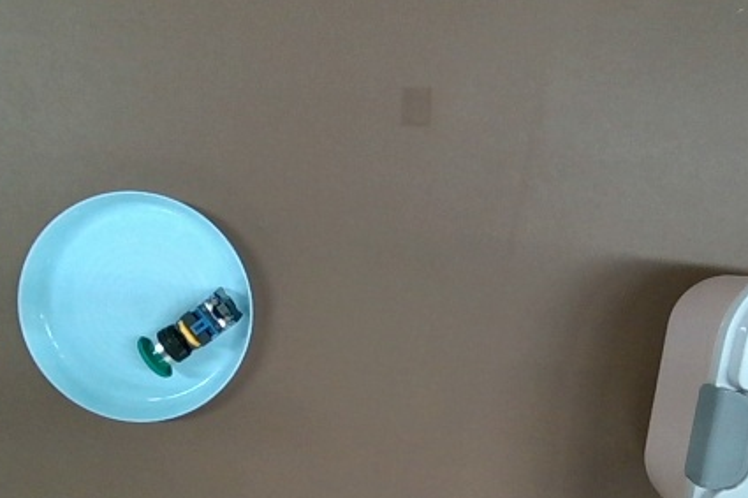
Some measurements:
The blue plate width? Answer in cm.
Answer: It measures about 18.5 centimeters.
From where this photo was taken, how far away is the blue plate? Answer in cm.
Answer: Somewhere near 54.7 centimeters.
